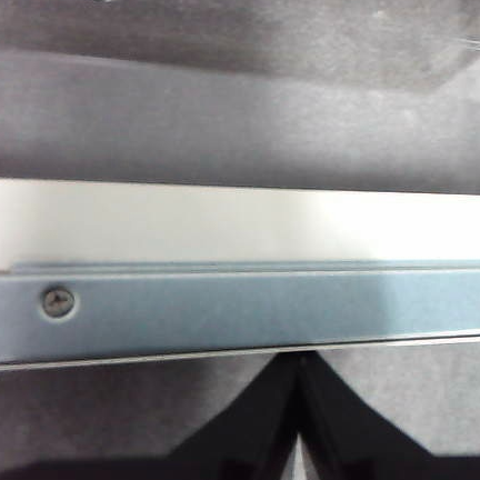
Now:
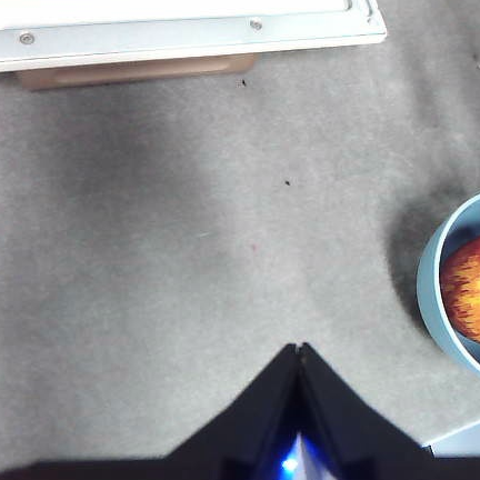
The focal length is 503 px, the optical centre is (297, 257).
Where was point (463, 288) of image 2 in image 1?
out of view
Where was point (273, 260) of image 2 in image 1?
out of view
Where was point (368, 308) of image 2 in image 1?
out of view
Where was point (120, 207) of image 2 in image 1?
out of view
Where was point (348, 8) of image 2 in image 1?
out of view
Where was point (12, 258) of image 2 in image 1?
out of view
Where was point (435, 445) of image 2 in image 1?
out of view
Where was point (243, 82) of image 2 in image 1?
hidden
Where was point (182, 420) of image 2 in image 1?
out of view
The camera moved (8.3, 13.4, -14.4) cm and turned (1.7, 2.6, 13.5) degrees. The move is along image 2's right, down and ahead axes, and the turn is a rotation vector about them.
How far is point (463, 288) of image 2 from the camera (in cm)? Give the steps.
In image 1: out of view, so can't triangulate
Estimated depth: about 29.5 cm
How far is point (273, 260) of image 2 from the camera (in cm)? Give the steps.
In image 1: out of view, so can't triangulate
Estimated depth: about 31.3 cm
